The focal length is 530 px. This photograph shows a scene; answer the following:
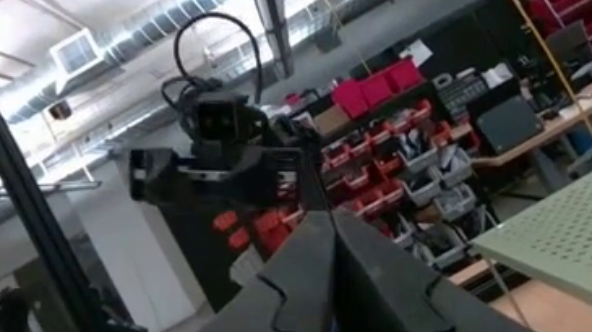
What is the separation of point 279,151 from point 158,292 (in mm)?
4580

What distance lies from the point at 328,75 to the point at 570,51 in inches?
76.93

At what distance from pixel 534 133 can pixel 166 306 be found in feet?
11.916

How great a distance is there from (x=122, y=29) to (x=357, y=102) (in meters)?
2.092

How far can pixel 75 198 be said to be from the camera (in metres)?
4.905

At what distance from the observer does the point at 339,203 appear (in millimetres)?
2471

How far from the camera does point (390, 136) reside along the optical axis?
7.717 ft

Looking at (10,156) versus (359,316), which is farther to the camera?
(10,156)

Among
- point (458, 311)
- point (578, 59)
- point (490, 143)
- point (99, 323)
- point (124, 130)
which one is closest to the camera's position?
point (458, 311)

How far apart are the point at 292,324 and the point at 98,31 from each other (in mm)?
4008

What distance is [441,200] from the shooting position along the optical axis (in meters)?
2.326

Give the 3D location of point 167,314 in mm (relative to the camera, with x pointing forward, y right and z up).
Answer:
(4754, -1168, -1351)

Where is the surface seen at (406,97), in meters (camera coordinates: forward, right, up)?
(2.369, 0.496, 0.310)

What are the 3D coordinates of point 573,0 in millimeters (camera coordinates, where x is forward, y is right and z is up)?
(3800, 2022, 1210)

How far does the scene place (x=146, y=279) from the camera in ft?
15.682

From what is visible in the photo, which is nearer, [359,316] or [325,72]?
[359,316]

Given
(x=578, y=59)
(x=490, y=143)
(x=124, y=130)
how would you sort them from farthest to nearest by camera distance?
(x=124, y=130) → (x=578, y=59) → (x=490, y=143)

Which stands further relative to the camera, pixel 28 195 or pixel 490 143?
pixel 490 143

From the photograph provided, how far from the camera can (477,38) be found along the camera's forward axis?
435.1cm

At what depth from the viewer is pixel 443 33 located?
14.435 ft

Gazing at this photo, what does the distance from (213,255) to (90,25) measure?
212.1 centimetres

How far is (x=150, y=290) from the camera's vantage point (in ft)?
15.659

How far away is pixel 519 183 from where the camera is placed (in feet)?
13.337
